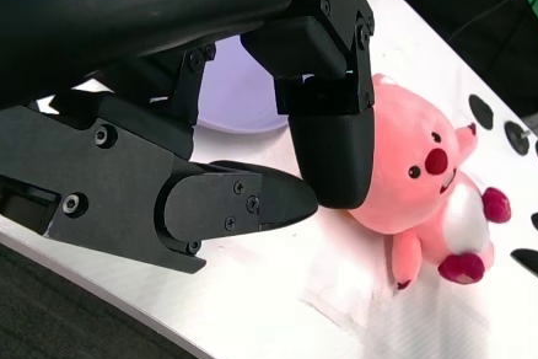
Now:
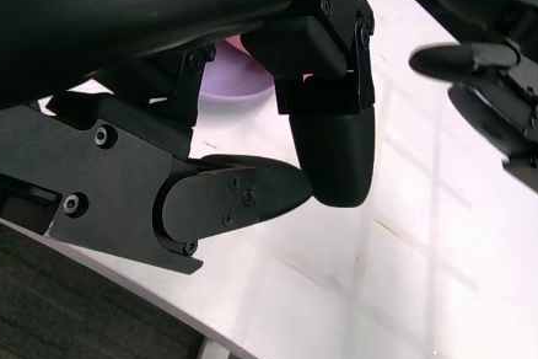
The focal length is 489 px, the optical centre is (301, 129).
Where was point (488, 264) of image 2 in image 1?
[501, 303]
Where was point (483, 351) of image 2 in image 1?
out of view
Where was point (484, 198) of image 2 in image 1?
[498, 234]
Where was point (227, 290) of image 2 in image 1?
[245, 330]
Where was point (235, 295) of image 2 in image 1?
[252, 335]
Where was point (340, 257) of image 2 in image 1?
[356, 295]
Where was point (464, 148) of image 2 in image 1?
[479, 181]
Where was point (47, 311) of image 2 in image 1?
[51, 325]
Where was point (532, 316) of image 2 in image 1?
out of view
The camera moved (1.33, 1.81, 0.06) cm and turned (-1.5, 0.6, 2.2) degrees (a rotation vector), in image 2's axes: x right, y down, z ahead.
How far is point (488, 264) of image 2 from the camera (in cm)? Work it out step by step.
Same point in image 1: (501, 303)
Lens distortion: small
Corrected for the turn = (501, 303) rotated by (1.5, -0.6, -2.2) degrees = (500, 280)
Parallax in y = 280 - 264 = 16 px
Pixels from centre = 280 - 129 = 151 px
Depth = (focal length * move down - pixels from centre * move ahead) / parallax = (489 * 1.81 - 151 * 0.06) / 16 = (885.09 - 9.06) / 16 = 876.03 / 16 = 54.8 cm
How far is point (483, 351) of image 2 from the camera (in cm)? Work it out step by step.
Same point in image 1: out of view, so can't triangulate
Depth by eye ~ 46.5 cm
